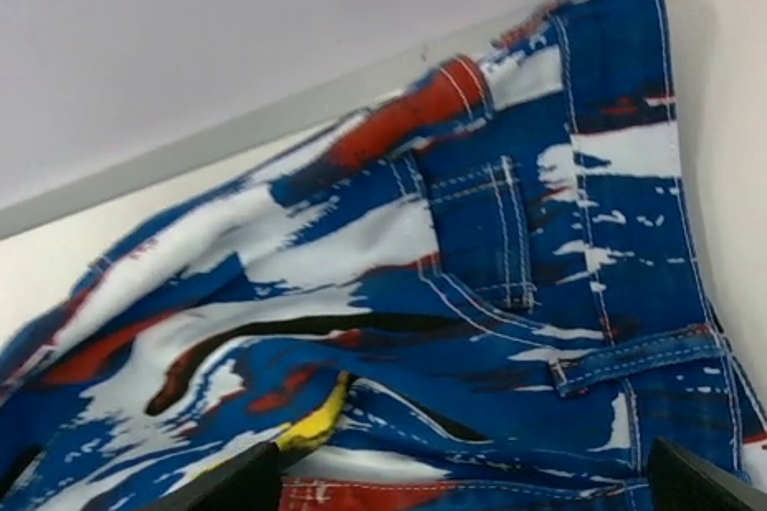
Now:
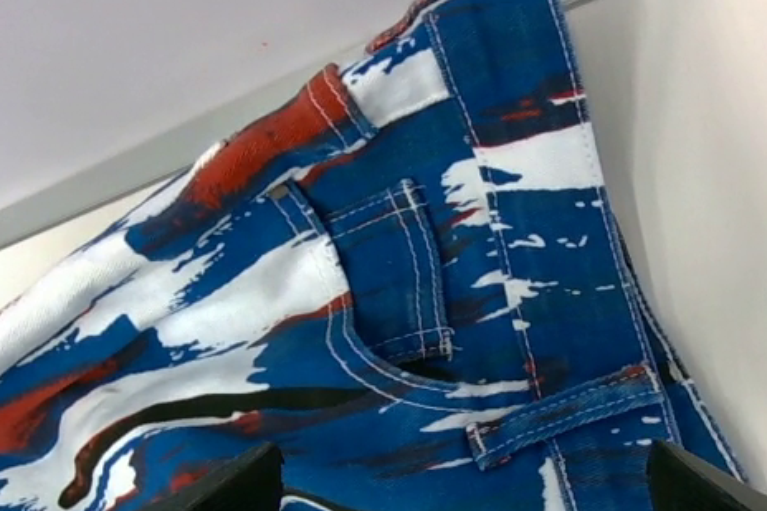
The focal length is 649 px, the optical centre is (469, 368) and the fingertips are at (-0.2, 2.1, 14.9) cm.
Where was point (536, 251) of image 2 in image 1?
[617, 226]
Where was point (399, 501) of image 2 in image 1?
[485, 413]
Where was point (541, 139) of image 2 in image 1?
[632, 132]
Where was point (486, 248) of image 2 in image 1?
[571, 221]
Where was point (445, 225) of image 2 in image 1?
[535, 200]
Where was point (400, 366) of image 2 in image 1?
[493, 304]
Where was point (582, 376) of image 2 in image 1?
[652, 329]
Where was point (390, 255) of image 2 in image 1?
[482, 222]
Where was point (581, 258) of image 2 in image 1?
[656, 235]
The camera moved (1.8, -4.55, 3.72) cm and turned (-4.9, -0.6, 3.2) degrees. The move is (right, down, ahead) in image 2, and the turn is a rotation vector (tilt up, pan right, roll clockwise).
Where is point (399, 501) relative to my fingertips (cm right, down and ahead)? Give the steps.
Same point in image 1: (485, 413)
Lens distortion: small
Corrected for the turn = (485, 413) rotated by (4.9, 0.6, -3.2) degrees = (493, 356)
Parallax in y = 356 - 501 = -145 px
Pixels from centre = 356 - 368 = -12 px
Depth = (focal length * move down - pixels from centre * move ahead) / parallax = (649 * (-4.55) - (-12) * 3.72) / (-145) = (-2952.95 - (-44.64)) / (-145) = -2908.31 / (-145) = 20.1 cm
Right of the camera = (x - centre x) * depth / focal length = (399 - 469) * 20.1 / 649 = -2.2 cm
Down from the camera = (y - centre y) * depth / focal length = (501 - 368) * 20.1 / 649 = 4.1 cm
From the fingertips = (right, down, depth) - fingertips = (-2.2, 4.1, 20.1) - (-0.2, 2.1, 14.9) = (-2.0, 2.0, 5.2) cm
Is that point where the fingertips would close? no
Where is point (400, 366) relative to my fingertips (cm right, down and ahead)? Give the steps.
Same point in image 1: (493, 304)
Lens distortion: small
Corrected for the turn = (493, 304) rotated by (4.9, 0.6, -3.2) degrees = (495, 246)
Parallax in y = 246 - 366 = -120 px
Pixels from centre = 246 - 368 = -122 px
Depth = (focal length * move down - pixels from centre * move ahead) / parallax = (649 * (-4.55) - (-122) * 3.72) / (-120) = (-2952.95 - (-453.84)) / (-120) = -2499.11 / (-120) = 20.8 cm
Right of the camera = (x - centre x) * depth / focal length = (400 - 469) * 20.8 / 649 = -2.2 cm
Down from the camera = (y - centre y) * depth / focal length = (366 - 368) * 20.8 / 649 = -0.1 cm
From the fingertips = (right, down, depth) - fingertips = (-2.2, -0.1, 20.8) - (-0.2, 2.1, 14.9) = (-2.0, -2.2, 5.9) cm
Is that point where the fingertips would close? no
